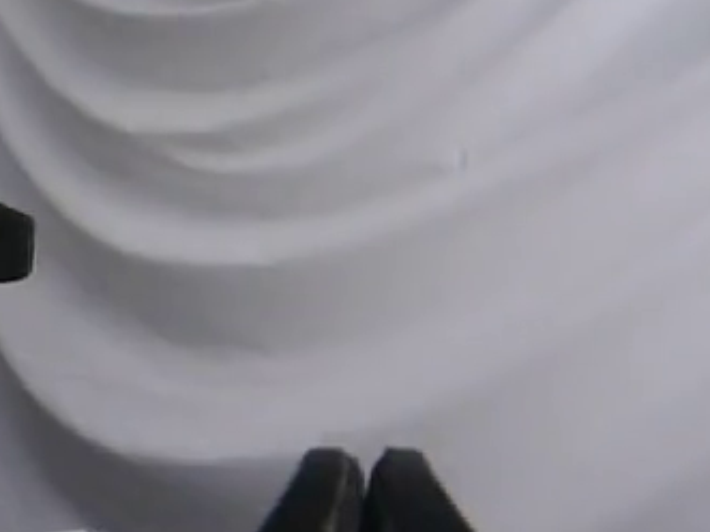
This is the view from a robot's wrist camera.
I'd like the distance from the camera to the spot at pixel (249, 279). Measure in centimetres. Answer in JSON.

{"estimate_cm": 123.7}

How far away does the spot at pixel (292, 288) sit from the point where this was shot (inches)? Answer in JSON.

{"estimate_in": 47.3}

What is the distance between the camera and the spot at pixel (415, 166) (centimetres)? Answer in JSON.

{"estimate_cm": 112.0}

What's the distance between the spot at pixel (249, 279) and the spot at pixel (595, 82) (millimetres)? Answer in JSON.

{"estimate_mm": 461}

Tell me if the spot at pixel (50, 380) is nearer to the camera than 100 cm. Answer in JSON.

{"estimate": false}

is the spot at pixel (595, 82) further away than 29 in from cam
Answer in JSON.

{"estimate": true}

